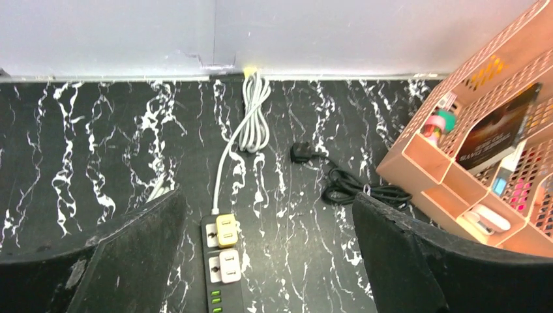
From the camera's perspective, if the gripper moves sideways to knock the yellow plug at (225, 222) aside, is the gripper side closest to the yellow plug its left or right? left
Suppose a grasp at the current spot misses the yellow plug. Seen from the camera, which side of the empty grasp is the yellow plug on, left or right? left
